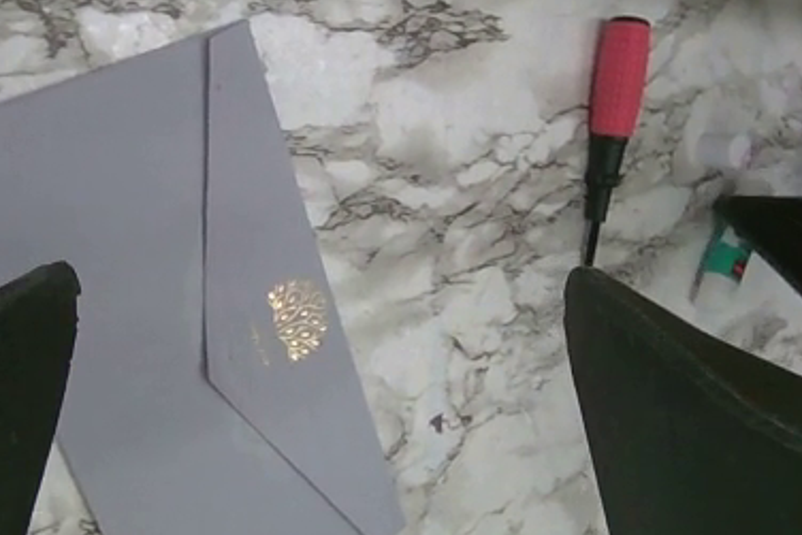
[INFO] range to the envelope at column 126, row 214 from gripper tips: 14 cm.
